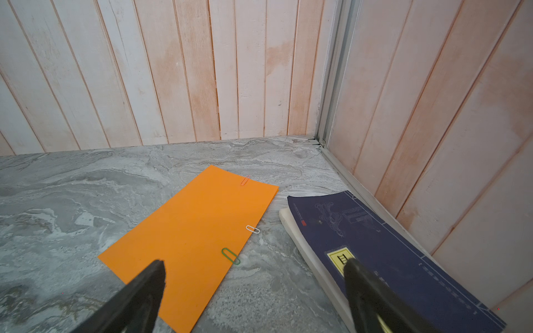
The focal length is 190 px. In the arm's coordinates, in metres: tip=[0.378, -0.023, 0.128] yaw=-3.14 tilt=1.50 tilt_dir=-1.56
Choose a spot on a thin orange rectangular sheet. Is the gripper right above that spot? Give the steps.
Thin orange rectangular sheet: at (190, 231)
Where the gripper would land: below the picture
Error right in the picture ~ -0.096 m
Error up in the picture ~ 0.121 m
Picture right, in the arm's axes = (cos(yaw), sin(yaw)) = (cos(-3.14), sin(-3.14)) = (-1.000, -0.002)
Picture up, in the arm's axes = (-sin(yaw), cos(yaw)) = (0.002, -1.000)
Move = error right * picture right + error up * picture up = -0.096 * (-1.000, -0.002) + 0.121 * (0.002, -1.000) = (0.096, -0.121) m
Target = tip + move = (0.378, -0.023) + (0.096, -0.121) = (0.474, -0.144) m
Length of the move = sqrt(0.096**2 + (-0.121)**2) = 0.154 m
Lined up (within 0.02 m)? 0.154 >= 0.02, so no
